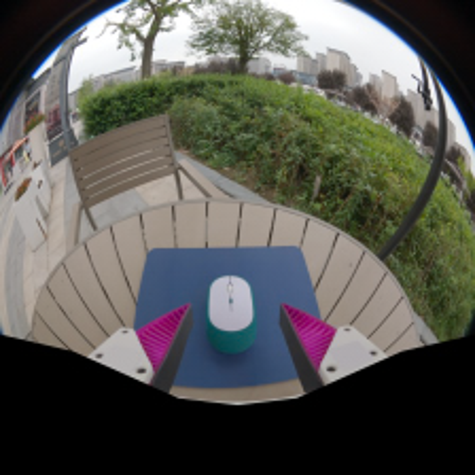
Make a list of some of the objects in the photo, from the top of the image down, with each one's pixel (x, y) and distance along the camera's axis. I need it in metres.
brown slatted chair: [132, 155], 0.626 m
blue mouse pad: [172, 278], 0.255 m

